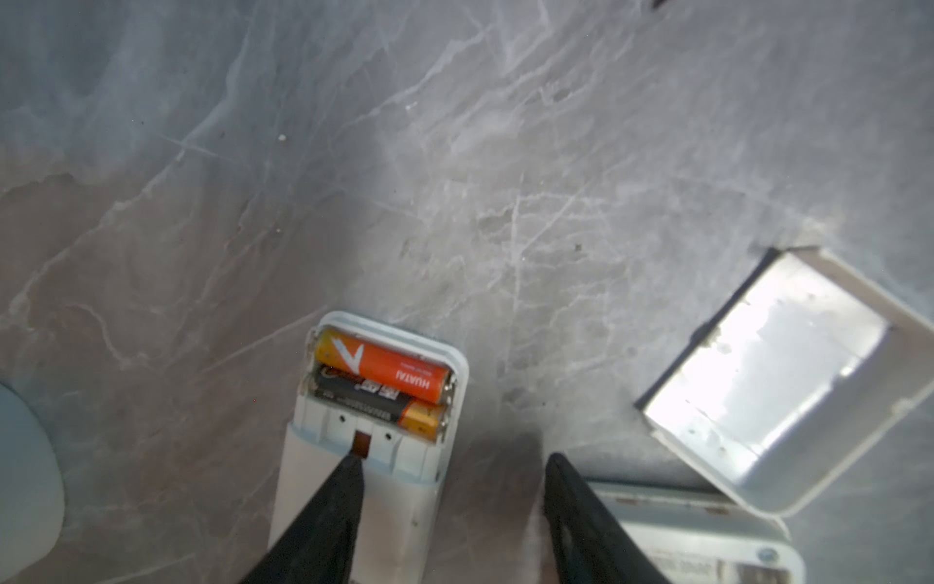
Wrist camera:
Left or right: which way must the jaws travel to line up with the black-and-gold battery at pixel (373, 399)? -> Confirmed: left.
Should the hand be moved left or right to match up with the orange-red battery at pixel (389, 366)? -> Left for the orange-red battery at pixel (389, 366).
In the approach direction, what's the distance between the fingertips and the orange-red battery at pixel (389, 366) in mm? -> Something like 19 mm.
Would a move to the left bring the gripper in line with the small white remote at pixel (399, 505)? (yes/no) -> Yes.
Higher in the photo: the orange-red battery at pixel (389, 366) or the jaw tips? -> In the photo, the orange-red battery at pixel (389, 366) appears higher than the jaw tips.
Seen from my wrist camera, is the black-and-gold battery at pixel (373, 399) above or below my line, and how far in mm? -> Move 14 mm up.
